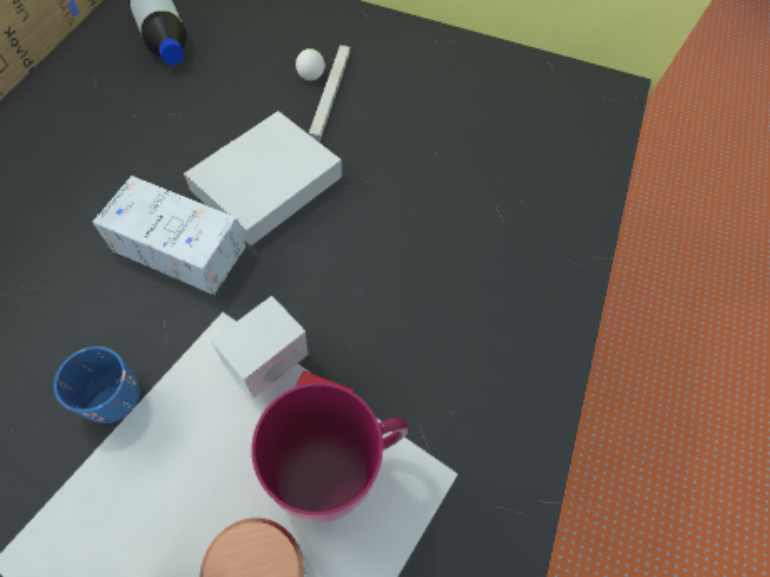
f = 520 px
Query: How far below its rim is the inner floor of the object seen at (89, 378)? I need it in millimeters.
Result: 47
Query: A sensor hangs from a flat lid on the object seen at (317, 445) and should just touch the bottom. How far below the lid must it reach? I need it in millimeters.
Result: 105
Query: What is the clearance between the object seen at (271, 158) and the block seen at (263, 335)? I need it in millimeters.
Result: 105
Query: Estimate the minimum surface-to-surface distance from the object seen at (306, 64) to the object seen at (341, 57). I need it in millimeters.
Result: 10
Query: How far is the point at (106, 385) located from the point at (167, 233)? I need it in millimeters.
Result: 168
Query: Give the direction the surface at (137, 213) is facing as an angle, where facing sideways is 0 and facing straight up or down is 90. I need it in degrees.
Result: 90
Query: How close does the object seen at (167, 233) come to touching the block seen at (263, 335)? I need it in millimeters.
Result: 73
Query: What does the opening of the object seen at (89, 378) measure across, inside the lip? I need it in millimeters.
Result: 59
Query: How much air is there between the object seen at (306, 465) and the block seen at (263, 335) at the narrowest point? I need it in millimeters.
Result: 51
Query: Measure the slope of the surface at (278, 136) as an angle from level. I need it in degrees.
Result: 0
